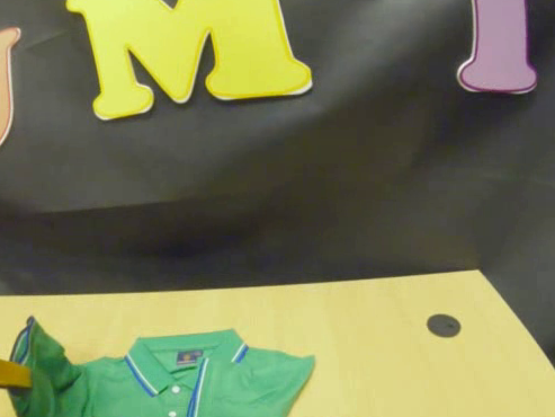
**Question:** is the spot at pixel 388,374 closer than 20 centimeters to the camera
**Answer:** No.

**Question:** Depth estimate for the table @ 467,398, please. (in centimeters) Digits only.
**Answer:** 33.9

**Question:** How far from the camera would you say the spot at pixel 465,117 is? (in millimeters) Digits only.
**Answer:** 484

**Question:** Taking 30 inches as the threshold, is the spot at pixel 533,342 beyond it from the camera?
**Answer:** No.

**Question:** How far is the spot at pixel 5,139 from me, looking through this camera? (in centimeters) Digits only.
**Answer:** 52.4

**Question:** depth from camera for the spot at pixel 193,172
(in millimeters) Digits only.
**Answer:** 559

